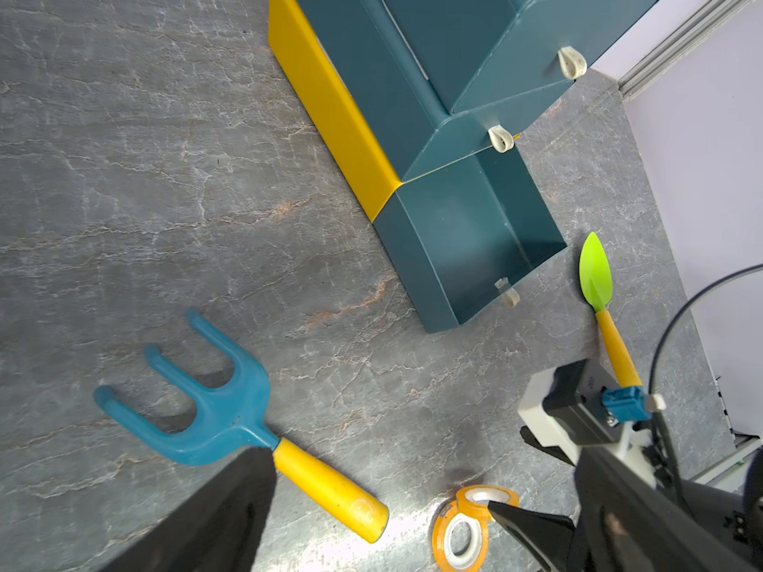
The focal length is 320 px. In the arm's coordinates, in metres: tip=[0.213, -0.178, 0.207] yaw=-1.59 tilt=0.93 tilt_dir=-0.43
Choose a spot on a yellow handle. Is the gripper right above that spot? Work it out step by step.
Yellow handle: at (359, 511)
Going straight down, the gripper lands at: (305, 428)
Offset right in the image ≈ 0.041 m
Offset up in the image ≈ -0.053 m
Image right, in the arm's axes = (cos(yaw), sin(yaw)) = (cos(-1.59), sin(-1.59)) = (-0.019, -1.000)
Image up, in the arm's axes = (-sin(yaw), cos(yaw)) = (1.000, -0.019)
Move = offset right · image right + offset up · image up = 0.041 · (-0.019, -1.000) + (-0.053) · (1.000, -0.019) = (-0.054, -0.040) m
Goal = tip + move = (0.213, -0.178) + (-0.054, -0.040) = (0.159, -0.218) m
Length of the move = √((-0.054)² + (-0.040)²) = 0.067 m
Lined up (within 0.02 m)? 0.067 ≥ 0.02, so no
